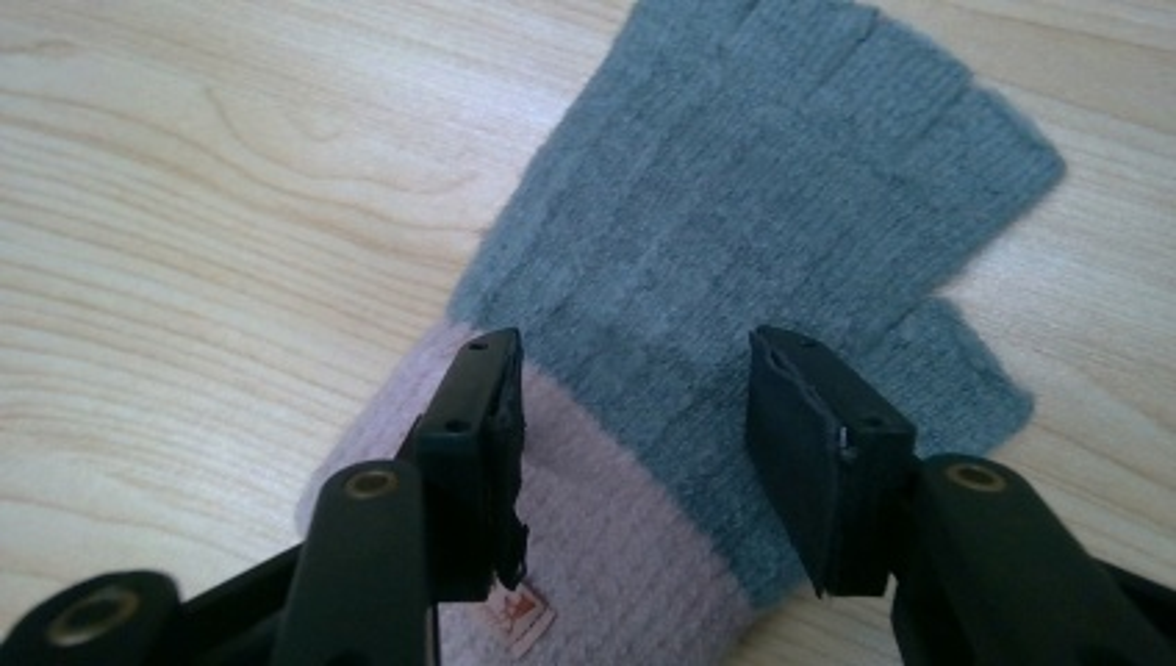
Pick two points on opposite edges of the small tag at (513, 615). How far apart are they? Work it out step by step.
Physical span ≈ 1.0 cm
Edge pixels: (495, 631), (540, 594)
Span in the image = √((540 − 495)² + (631 − 594)²) = 58 px
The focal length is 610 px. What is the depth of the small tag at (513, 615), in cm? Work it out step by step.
Distance from the camera = focal length × physical span / span in the image = 610 × 1.0 / 58 = 10.5 cm
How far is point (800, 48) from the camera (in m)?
0.124
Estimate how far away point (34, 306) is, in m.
0.152
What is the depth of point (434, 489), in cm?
6.8
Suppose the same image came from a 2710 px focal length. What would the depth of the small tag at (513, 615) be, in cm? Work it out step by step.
Distance from the camera = focal length × physical span / span in the image = 2710 × 1.0 / 58 = 46.7 cm
